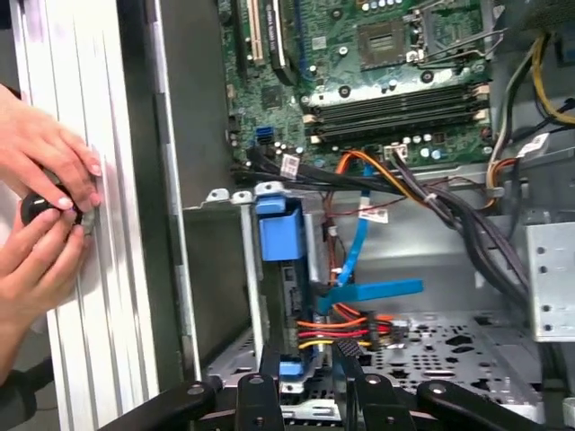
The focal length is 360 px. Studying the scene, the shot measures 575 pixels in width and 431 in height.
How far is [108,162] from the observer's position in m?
0.432

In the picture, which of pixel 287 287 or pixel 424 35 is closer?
pixel 287 287

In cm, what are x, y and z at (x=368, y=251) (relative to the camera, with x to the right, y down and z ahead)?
(8.4, 3.3, 35.8)

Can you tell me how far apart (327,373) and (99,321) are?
1.109ft

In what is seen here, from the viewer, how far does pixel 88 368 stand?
45.4 centimetres

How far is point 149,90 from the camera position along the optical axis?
21.6 centimetres

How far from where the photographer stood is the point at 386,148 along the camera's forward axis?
0.313 meters

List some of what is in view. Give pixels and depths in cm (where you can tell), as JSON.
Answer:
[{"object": "blue handle", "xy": [279, 235], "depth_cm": 21.7}, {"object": "blue flat cable", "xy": [358, 241]}]

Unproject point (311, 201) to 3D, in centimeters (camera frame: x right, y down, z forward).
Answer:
(1.8, -1.2, 24.5)

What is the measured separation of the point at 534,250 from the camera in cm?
18.0

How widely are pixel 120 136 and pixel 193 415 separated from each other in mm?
403

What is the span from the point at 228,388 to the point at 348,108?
0.281m

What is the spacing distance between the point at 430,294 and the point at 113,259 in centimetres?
36.5

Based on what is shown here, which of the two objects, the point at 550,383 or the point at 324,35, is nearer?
the point at 550,383

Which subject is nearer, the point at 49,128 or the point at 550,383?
the point at 550,383

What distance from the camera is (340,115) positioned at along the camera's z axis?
13.14 inches

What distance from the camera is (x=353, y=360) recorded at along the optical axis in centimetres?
13.6

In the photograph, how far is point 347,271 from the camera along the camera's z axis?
0.291 metres
